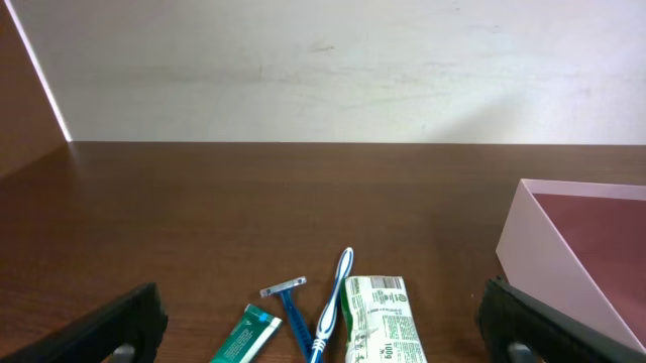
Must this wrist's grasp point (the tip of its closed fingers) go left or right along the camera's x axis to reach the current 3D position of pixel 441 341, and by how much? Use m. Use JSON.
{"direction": "right", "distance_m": 0.098}

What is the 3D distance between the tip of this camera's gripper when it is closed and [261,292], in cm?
23.1

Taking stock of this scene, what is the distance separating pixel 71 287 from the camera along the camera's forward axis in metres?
0.323

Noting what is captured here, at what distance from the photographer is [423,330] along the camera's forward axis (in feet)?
0.914

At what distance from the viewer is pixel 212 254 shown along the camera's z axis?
14.28 inches

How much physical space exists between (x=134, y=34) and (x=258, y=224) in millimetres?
415

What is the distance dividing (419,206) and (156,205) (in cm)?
36.0

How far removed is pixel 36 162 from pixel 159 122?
0.215 m

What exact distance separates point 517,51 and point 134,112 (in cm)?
69.3

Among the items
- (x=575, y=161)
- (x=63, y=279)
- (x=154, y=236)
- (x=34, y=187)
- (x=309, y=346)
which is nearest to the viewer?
(x=309, y=346)

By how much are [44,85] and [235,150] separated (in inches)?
14.95

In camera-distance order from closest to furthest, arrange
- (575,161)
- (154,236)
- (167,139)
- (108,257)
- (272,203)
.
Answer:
1. (108,257)
2. (154,236)
3. (272,203)
4. (575,161)
5. (167,139)

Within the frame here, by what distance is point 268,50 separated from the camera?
55.6 cm

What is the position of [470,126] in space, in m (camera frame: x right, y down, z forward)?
(0.271, -0.103, 0.605)

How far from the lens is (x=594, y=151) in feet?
1.916

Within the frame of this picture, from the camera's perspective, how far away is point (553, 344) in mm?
66

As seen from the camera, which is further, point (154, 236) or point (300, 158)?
point (300, 158)

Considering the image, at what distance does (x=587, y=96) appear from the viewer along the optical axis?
565 mm

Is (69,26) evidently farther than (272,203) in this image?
Yes

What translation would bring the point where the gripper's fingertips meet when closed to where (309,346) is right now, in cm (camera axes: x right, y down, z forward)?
(-1.1, 9.6, 16.2)

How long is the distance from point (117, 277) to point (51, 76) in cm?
49.2

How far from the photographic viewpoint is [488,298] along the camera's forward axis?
0.299 feet

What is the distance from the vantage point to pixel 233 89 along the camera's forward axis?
0.593 metres

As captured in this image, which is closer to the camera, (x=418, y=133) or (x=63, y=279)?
(x=63, y=279)

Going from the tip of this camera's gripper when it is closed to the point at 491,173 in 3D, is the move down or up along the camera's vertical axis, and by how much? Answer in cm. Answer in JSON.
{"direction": "up", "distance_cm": 4.7}

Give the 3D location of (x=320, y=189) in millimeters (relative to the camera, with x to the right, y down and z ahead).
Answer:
(-6, 10, 485)

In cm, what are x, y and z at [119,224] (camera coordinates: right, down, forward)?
(-26.1, 5.4, 41.4)
